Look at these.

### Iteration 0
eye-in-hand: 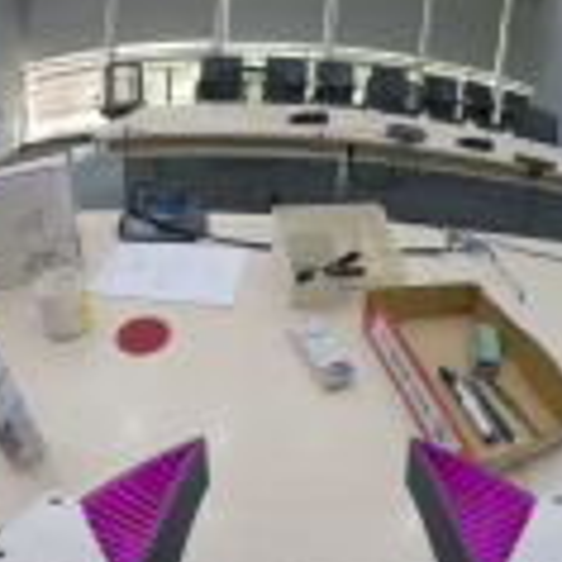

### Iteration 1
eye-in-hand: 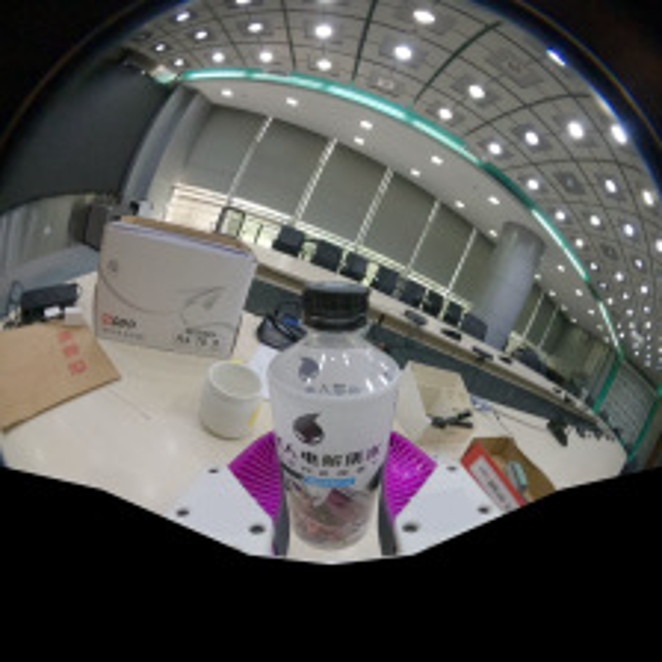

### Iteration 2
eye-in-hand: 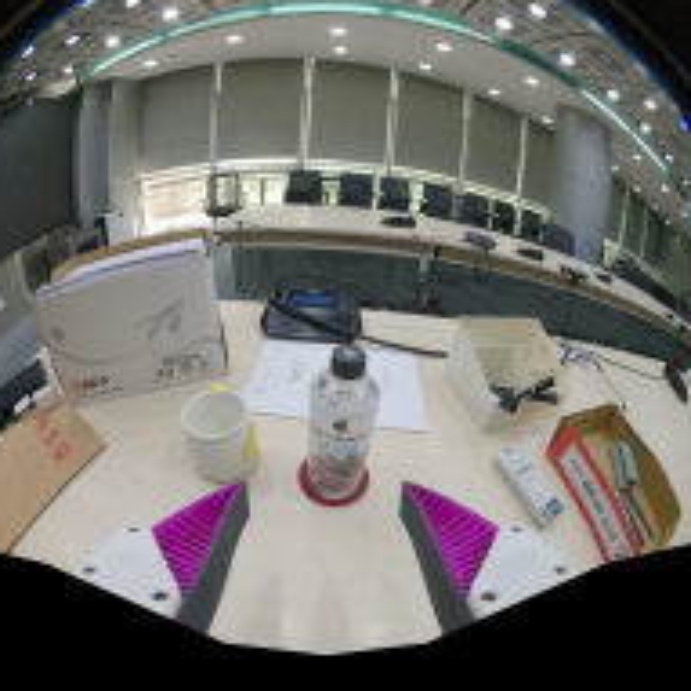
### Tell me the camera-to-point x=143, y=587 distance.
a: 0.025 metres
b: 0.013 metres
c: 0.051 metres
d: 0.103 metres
c: 0.051 metres

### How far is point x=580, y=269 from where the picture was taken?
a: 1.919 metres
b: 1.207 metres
a: 1.919 metres

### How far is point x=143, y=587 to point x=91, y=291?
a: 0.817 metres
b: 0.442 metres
b: 0.442 metres

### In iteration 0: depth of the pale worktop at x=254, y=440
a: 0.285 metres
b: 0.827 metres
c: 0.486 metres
c: 0.486 metres

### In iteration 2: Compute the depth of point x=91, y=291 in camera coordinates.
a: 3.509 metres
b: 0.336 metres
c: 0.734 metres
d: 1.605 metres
b: 0.336 metres

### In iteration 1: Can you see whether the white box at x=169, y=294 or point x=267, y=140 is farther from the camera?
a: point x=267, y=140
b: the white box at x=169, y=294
a: point x=267, y=140

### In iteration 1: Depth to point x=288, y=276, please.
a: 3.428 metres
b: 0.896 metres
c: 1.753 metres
c: 1.753 metres

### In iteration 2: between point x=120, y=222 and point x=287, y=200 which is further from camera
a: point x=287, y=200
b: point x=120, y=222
a: point x=287, y=200

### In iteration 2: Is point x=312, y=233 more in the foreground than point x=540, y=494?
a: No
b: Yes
a: No

